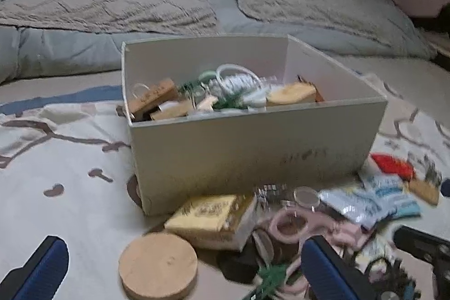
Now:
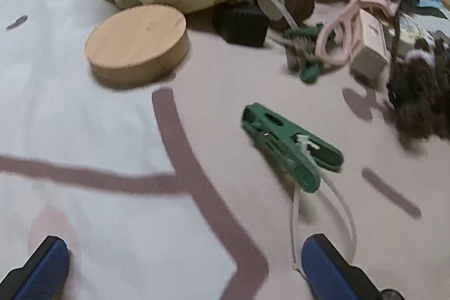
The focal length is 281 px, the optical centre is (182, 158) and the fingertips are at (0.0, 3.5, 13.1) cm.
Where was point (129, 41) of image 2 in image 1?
[154, 272]
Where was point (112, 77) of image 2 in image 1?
[138, 298]
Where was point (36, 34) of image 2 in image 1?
[72, 216]
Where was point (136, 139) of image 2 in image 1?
out of view
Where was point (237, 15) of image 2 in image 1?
[235, 262]
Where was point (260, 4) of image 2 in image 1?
[256, 246]
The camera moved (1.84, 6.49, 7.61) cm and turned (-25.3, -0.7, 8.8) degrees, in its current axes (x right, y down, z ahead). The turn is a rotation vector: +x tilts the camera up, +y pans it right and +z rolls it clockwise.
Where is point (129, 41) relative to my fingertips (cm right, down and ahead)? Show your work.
Match in image 1: (154, 272)
Lens distortion: too large to triangulate
Estimated depth ≈ 15.7 cm
Right of the camera ≈ -3.2 cm
Down from the camera ≈ -7.1 cm
From the fingertips = (right, down, depth) - fingertips = (-3.2, -7.1, 15.7) - (0.0, 3.5, 13.1) = (-3.2, -10.6, 2.6) cm
Is that point where the fingertips would close? no
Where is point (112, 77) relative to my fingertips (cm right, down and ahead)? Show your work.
Match in image 1: (138, 298)
Lens distortion: too large to triangulate
Estimated depth ≈ 15.5 cm
Right of the camera ≈ -4.1 cm
Down from the camera ≈ -4.7 cm
From the fingertips = (right, down, depth) - fingertips = (-4.1, -4.7, 15.5) - (0.0, 3.5, 13.1) = (-4.1, -8.2, 2.4) cm
Is that point where the fingertips would close? no
